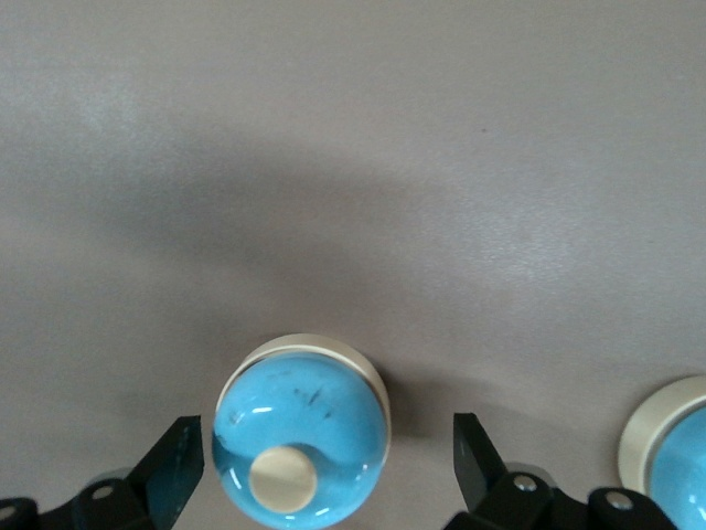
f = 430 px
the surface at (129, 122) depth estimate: 15.3 centimetres
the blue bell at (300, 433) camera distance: 12.5 centimetres
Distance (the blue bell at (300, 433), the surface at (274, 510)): 2.4 centimetres
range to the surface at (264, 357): 15.2 centimetres
